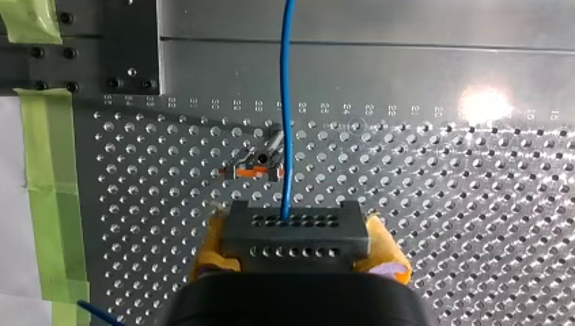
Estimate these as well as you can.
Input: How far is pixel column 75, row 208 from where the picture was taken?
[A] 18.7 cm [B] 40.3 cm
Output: B
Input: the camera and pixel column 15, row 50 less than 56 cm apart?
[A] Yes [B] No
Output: A
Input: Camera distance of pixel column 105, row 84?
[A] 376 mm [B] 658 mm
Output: A
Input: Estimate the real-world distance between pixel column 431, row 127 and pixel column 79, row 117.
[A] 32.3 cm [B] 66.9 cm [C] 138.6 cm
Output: A
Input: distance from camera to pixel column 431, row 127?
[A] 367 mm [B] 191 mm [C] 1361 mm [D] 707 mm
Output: A
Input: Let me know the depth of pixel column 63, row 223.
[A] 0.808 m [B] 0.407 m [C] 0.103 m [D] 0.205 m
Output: B
